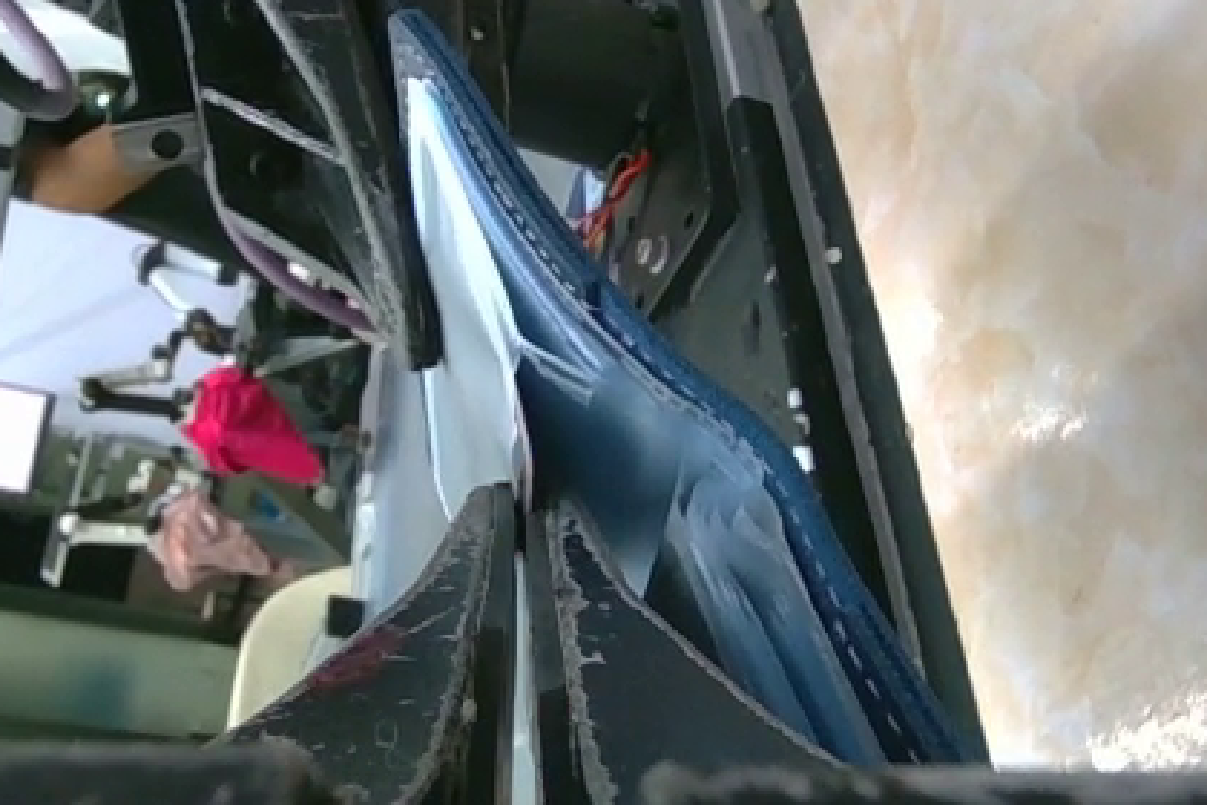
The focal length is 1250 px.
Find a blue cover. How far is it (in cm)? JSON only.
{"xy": [691, 487], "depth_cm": 13.0}
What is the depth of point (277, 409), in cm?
295.1
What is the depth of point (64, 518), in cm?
341.4
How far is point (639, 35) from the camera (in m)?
0.449
